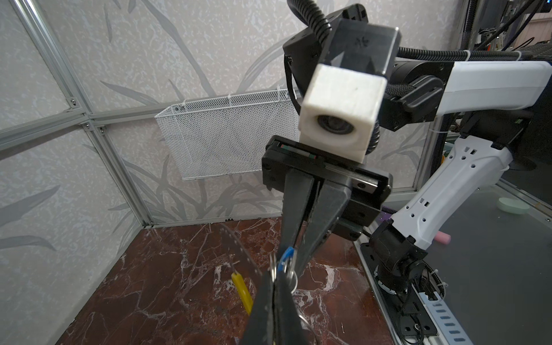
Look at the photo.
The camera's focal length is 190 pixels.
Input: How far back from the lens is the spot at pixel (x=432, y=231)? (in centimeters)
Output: 34 centimeters
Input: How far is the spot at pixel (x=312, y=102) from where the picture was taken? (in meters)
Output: 0.08 meters
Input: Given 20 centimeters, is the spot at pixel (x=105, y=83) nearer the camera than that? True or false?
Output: false
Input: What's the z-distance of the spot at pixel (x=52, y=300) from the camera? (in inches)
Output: 18 inches
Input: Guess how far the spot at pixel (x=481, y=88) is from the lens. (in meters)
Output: 0.24 meters
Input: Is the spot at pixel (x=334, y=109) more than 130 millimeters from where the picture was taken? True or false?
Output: false
